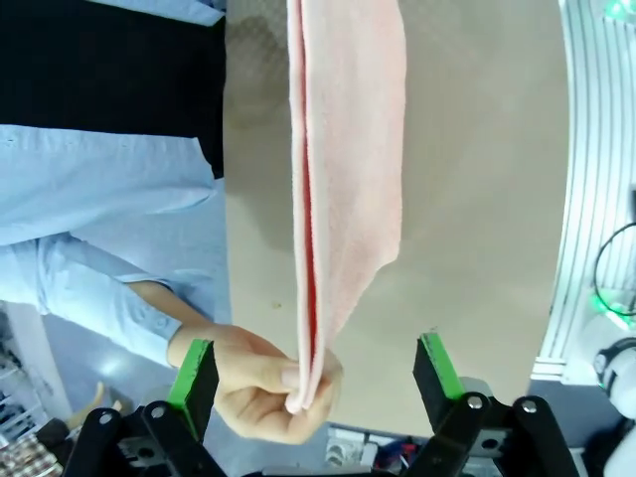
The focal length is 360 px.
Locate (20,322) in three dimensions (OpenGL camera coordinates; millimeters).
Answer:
(-3044, -804, -2742)

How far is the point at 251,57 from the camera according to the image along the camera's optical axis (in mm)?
575

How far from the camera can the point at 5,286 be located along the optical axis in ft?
1.100

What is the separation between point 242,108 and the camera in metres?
0.604

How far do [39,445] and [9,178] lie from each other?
7.902ft

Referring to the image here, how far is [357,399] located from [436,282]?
11.38 inches

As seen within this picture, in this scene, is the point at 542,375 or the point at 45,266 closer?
the point at 45,266

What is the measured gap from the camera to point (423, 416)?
632 millimetres

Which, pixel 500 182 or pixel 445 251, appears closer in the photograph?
pixel 500 182

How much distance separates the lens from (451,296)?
0.567 m

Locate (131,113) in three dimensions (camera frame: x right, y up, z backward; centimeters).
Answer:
(-26.6, 18.8, -44.9)

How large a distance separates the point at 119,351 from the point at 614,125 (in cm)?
279.1

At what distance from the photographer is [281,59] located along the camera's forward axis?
1.840 ft

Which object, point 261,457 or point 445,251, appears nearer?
point 445,251

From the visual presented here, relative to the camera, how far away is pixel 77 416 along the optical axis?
2.211m

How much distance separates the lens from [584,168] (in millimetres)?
566

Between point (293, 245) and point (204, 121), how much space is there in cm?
27.6

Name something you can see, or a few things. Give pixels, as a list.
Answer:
- towel (342, 179)
